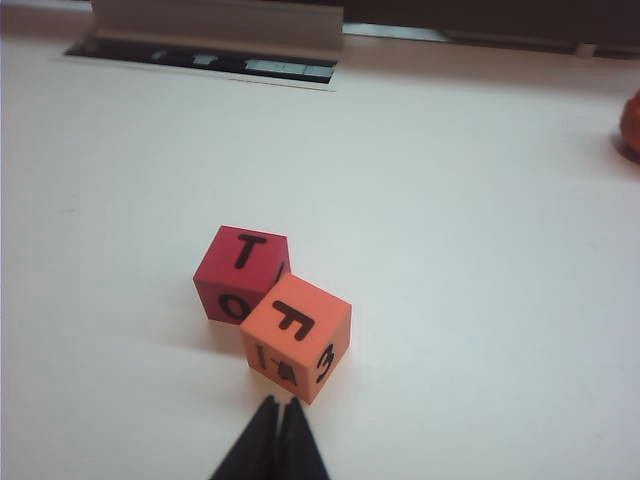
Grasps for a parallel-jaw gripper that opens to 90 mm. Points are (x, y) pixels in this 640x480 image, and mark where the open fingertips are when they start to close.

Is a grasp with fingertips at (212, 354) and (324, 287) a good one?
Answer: Yes

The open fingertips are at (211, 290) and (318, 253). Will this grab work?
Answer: No

